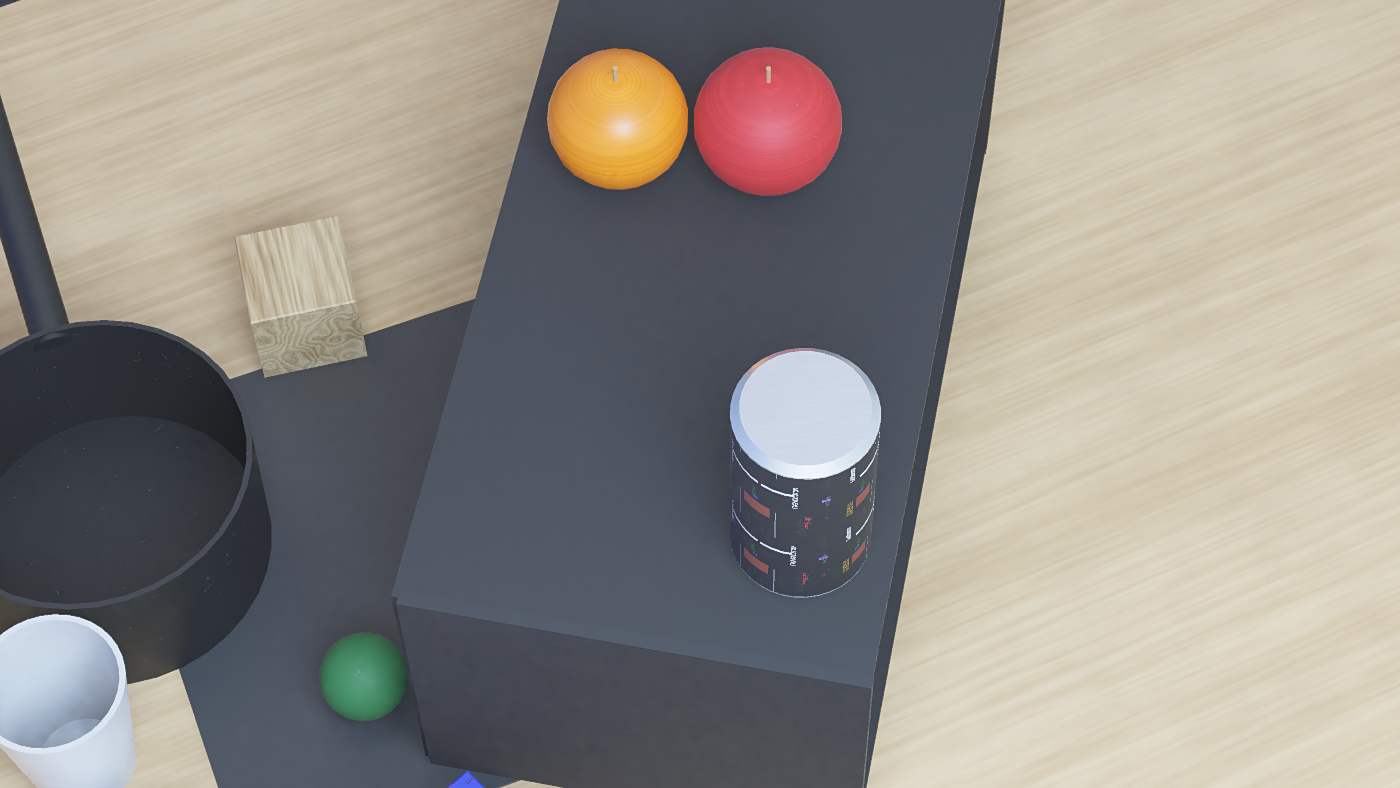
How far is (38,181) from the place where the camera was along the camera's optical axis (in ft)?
5.76

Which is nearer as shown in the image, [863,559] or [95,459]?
[863,559]

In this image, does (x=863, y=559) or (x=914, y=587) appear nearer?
(x=863, y=559)

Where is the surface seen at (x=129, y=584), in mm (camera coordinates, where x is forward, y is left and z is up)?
(1614, 305, -102)

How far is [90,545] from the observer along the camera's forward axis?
1.63 meters

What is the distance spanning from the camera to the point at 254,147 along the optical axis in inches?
69.55

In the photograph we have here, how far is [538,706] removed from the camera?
1474 millimetres

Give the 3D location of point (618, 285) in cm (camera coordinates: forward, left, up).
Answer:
(149.5, 4.0, 5.4)

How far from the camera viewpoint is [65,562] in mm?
1622

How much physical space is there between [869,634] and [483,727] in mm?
225

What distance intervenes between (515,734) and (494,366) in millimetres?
187

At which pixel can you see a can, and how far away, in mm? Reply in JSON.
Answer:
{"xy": [803, 471], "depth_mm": 1303}

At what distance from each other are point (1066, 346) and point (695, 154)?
277mm

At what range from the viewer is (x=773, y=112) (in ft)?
4.82

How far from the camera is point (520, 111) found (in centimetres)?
177.8

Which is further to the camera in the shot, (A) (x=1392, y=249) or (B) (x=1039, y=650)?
(A) (x=1392, y=249)

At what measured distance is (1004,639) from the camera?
160.0 centimetres

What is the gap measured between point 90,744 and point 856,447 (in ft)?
1.41

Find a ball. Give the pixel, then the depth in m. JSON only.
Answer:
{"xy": [363, 676], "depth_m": 1.542}
